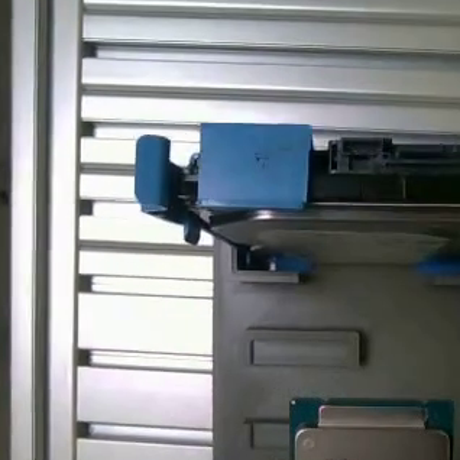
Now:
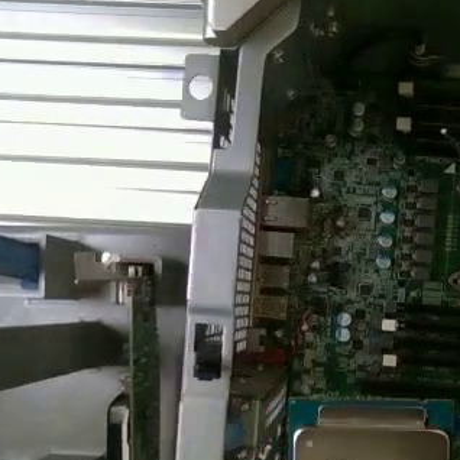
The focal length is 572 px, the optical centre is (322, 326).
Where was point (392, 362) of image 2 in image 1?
out of view
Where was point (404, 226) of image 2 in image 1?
out of view
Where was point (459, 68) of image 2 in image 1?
out of view
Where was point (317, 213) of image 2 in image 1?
out of view
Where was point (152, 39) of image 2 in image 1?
out of view
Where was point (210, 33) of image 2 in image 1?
out of view
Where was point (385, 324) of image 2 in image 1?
out of view
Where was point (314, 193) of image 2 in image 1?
out of view
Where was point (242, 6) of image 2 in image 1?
out of view
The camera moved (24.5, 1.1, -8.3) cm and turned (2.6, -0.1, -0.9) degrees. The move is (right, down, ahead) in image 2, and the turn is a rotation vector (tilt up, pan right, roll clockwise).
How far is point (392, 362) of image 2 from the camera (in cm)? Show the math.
Match in image 1: out of view, so can't triangulate
Estimated depth ≈ 33.1 cm
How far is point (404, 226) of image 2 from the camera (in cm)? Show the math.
Match in image 1: out of view, so can't triangulate
Estimated depth ≈ 34.6 cm
